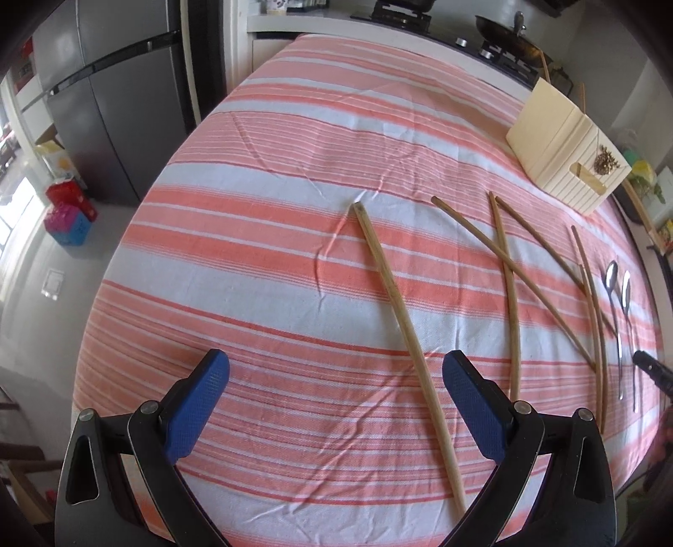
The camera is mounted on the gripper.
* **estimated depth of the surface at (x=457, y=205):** 188mm.
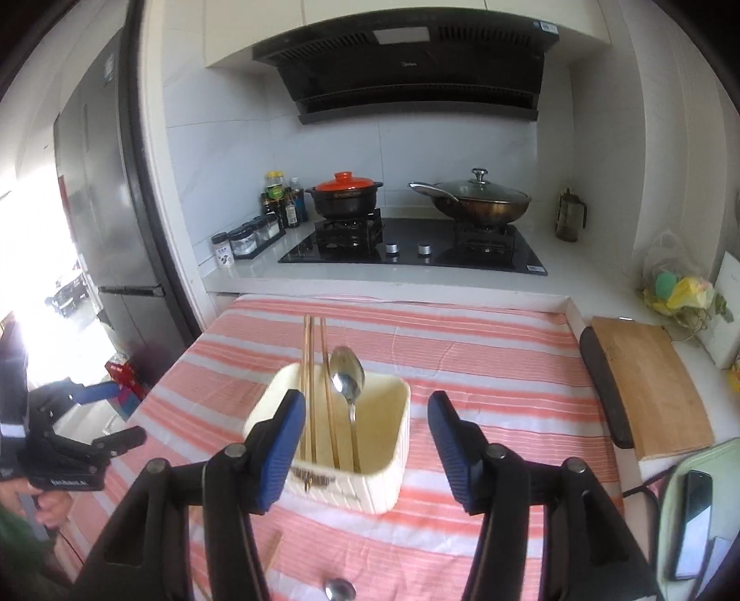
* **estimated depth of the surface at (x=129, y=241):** 739mm.
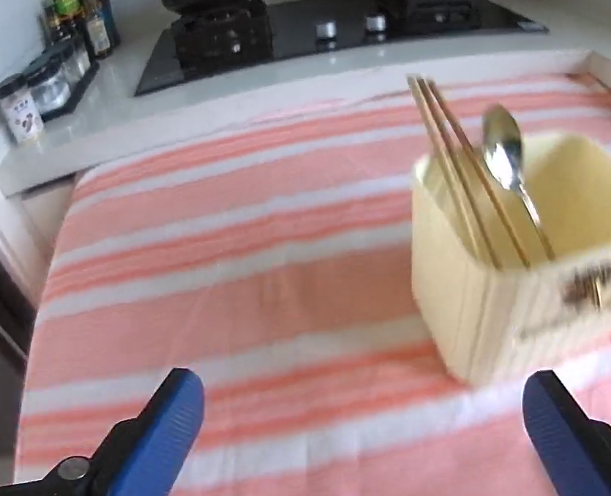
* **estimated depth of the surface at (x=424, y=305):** 352mm.
